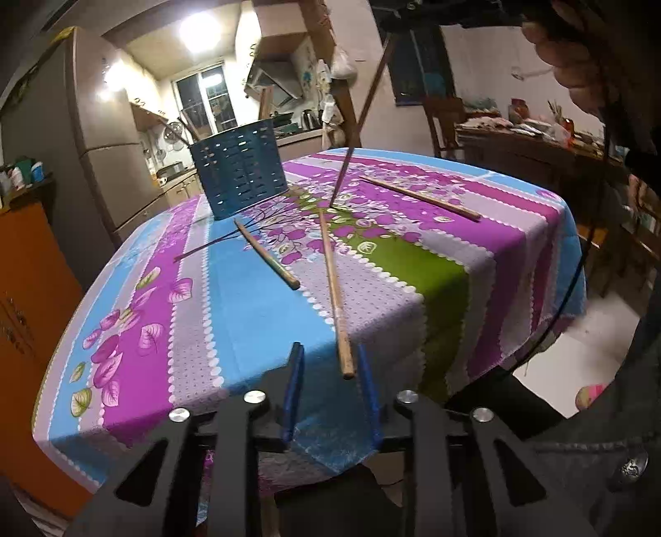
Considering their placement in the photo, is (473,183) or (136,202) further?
(136,202)

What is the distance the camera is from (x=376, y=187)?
1.159 ft

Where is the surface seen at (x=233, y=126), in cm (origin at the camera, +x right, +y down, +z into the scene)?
(-140.2, -226.6, 302.5)

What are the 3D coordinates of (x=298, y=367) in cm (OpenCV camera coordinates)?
(-1.3, 3.6, 10.1)

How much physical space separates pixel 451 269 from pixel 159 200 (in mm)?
1483

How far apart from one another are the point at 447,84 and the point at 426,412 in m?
2.64

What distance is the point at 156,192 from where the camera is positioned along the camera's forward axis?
1.11 metres

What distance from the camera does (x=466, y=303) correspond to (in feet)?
0.56

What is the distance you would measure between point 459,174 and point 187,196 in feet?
7.76

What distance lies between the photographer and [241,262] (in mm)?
247

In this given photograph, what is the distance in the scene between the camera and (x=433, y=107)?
1551 millimetres

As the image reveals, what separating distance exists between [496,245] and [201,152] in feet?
1.36

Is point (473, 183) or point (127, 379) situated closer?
point (127, 379)

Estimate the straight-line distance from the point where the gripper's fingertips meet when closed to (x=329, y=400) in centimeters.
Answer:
4.4

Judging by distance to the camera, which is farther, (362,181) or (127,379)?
(362,181)

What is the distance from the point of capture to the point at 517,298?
0.20 metres

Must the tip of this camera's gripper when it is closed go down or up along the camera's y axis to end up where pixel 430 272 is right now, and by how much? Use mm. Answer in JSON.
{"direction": "up", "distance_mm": 42}

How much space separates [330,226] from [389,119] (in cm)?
172.2

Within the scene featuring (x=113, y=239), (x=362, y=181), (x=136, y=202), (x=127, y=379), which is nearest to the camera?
(x=127, y=379)

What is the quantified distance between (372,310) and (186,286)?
0.19 meters

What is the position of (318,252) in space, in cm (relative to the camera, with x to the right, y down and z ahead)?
(-1.0, -2.6, 23.0)

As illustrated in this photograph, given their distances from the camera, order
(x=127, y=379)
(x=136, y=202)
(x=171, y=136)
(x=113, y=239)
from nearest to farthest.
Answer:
(x=127, y=379)
(x=113, y=239)
(x=136, y=202)
(x=171, y=136)

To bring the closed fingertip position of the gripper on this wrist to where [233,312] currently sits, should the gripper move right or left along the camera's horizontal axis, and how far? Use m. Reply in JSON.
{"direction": "left", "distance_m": 0.073}

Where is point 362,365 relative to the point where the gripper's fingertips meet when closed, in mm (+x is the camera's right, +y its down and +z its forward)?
(15, 2, -23)

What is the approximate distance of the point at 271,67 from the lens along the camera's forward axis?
5.605 ft

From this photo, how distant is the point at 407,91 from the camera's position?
149.1 centimetres

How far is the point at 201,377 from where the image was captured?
0.14 meters
